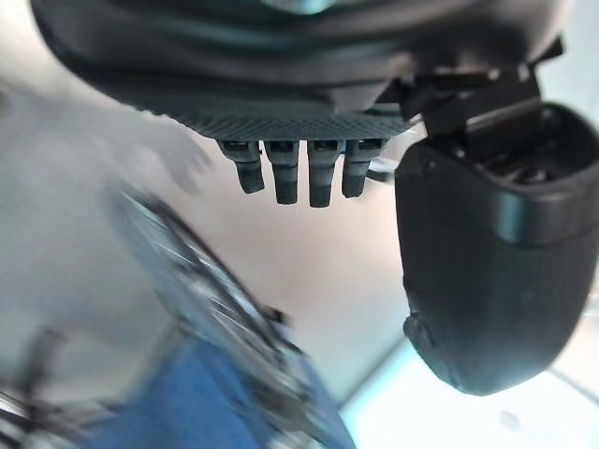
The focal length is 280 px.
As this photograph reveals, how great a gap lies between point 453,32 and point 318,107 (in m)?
0.028

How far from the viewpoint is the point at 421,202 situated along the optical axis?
0.069m

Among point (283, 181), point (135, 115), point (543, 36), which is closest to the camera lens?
point (543, 36)

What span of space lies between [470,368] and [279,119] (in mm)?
77

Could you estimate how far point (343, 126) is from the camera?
0.075 m

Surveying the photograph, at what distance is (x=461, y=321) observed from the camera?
2.72 inches

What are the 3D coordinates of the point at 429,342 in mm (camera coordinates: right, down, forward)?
(35, 34, 87)

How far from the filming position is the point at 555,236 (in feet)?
0.157

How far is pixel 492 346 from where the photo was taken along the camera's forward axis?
0.063m

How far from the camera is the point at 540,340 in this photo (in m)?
0.059

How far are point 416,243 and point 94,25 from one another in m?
0.076

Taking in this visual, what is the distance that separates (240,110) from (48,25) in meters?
0.032

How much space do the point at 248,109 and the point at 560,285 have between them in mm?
71

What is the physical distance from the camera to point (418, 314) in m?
0.090

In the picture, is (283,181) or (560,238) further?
(283,181)

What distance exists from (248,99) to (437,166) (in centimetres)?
4.2

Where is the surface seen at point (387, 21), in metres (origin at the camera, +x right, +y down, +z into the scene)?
(0.011, -0.031, 0.043)

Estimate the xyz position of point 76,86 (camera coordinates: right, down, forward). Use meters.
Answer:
(-0.372, -0.229, 0.447)

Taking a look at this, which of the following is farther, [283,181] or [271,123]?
[283,181]

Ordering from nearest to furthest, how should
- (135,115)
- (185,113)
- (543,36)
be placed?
(543,36) → (185,113) → (135,115)

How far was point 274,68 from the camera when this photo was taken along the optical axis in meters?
0.050

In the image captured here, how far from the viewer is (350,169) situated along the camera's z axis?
156 mm

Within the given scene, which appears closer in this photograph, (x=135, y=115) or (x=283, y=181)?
(x=283, y=181)
